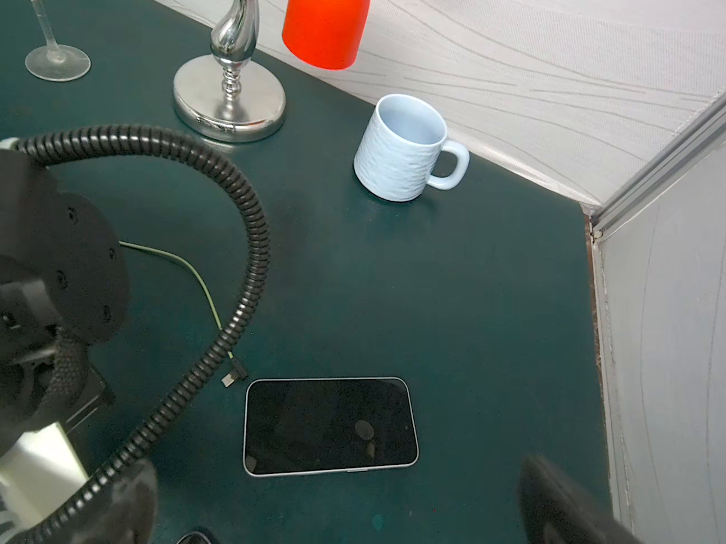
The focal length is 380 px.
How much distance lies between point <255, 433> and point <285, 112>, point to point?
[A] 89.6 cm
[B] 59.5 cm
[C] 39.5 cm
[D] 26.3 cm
[C] 39.5 cm
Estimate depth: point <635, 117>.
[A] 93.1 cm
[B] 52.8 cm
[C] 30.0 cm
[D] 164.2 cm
[B] 52.8 cm
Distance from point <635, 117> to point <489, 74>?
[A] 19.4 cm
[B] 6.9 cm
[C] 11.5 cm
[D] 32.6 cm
[A] 19.4 cm
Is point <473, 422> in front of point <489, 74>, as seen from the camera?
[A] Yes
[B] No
[A] Yes
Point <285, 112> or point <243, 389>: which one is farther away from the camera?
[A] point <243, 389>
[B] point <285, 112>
[B] point <285, 112>
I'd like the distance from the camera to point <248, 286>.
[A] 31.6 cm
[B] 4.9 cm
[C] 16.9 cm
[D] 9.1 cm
[C] 16.9 cm
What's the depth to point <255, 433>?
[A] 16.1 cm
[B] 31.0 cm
[B] 31.0 cm
